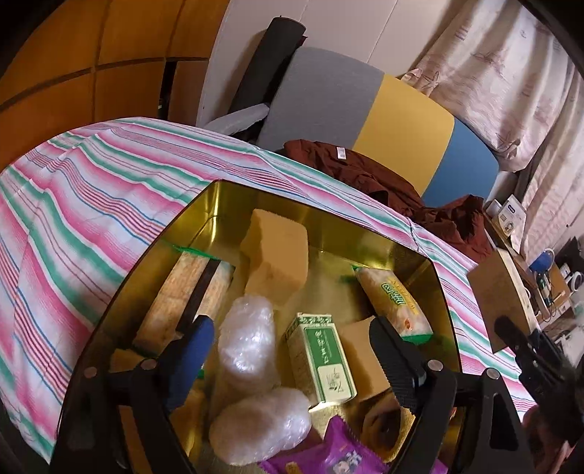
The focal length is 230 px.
Q: Which is farther away in this picture, the spot at [363, 170] or the spot at [207, 135]?
A: spot at [363, 170]
Q: Which is farther away in this picture, the spot at [265, 207] or the spot at [124, 121]?
A: spot at [124, 121]
Q: Give me the depth of the spot at [200, 160]. (Unit: cm) Number only.
A: 34.2
Q: How far into the scene is the spot at [135, 148], counting from the camera, in cm? Number only.
A: 31.9
Q: What's the z-distance of the spot at [471, 313] from the camera, in cm? Number only.
A: 29.1
